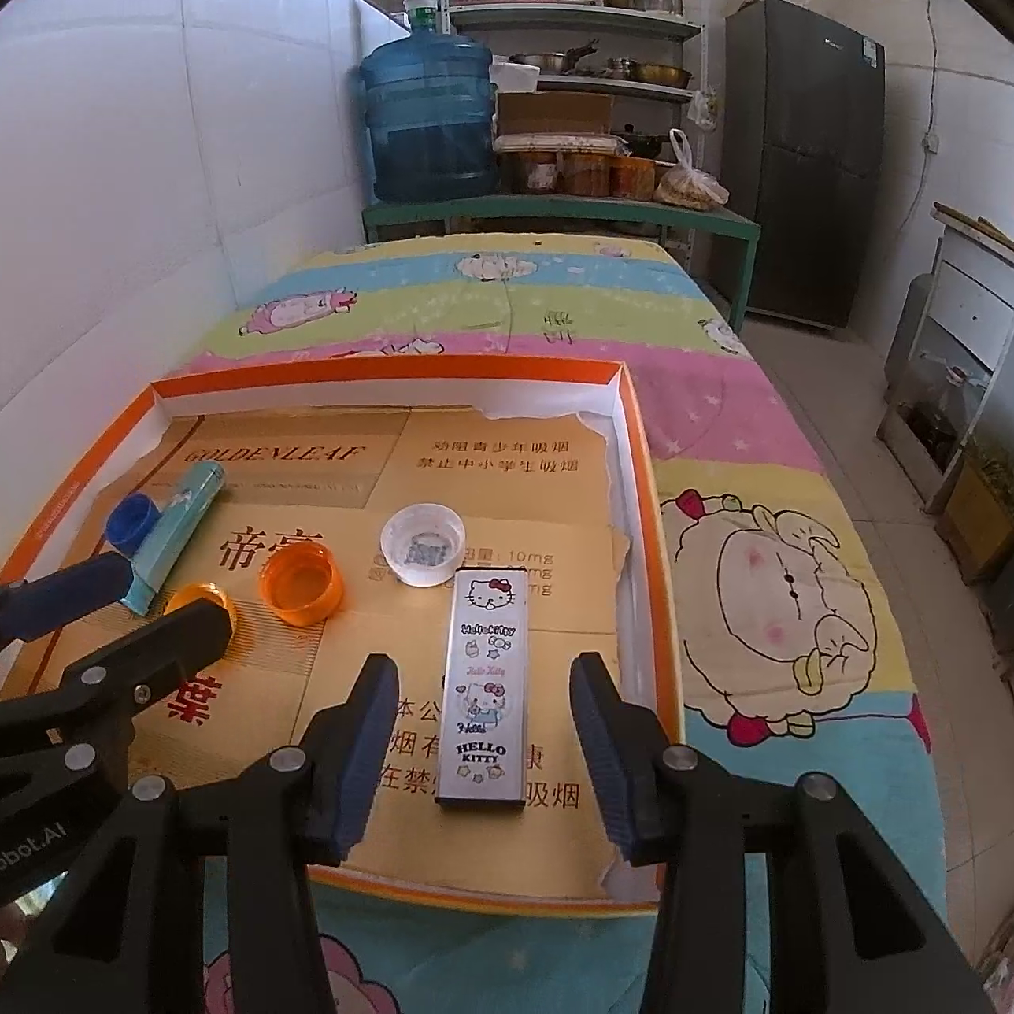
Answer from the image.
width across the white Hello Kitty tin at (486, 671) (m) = 0.025
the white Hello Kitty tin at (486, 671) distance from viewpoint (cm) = 14.2
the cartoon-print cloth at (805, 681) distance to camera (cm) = 14.4
